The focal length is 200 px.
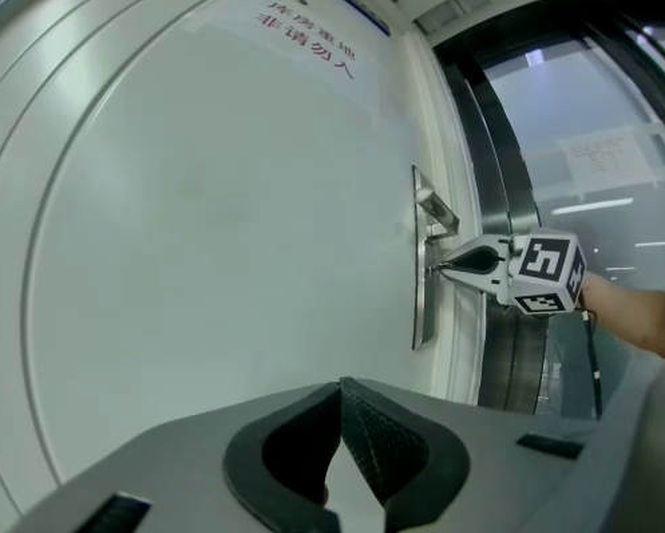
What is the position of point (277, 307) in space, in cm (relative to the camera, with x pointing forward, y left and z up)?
(17.4, 4.9, -3.6)

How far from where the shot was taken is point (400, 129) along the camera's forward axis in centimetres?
36.0

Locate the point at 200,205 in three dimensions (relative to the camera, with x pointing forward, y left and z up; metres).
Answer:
(0.143, 0.105, 0.050)

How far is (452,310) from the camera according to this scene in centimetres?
34.1

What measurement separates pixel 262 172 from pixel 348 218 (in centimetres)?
10.9

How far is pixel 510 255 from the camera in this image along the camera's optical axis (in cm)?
22.6

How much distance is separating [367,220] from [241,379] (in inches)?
8.97

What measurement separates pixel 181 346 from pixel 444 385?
41.2cm

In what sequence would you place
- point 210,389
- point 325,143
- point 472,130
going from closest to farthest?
point 210,389, point 325,143, point 472,130

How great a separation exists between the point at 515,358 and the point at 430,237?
581 millimetres

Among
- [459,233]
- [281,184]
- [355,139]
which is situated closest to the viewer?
[281,184]

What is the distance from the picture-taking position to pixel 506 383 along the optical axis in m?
0.473

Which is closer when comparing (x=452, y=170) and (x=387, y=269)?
(x=387, y=269)

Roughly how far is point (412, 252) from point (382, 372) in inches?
7.75

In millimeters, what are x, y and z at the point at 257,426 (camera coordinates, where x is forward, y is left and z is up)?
(57, 28, -57)

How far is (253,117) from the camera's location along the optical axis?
0.177 m

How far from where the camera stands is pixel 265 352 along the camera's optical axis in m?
0.161

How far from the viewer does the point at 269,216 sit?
179mm

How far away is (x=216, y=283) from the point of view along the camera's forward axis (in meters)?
0.145

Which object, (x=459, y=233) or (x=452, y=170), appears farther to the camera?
(x=452, y=170)

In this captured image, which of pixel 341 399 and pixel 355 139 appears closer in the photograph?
pixel 341 399

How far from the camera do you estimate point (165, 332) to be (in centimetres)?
11.7

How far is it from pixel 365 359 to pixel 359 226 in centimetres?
16.6
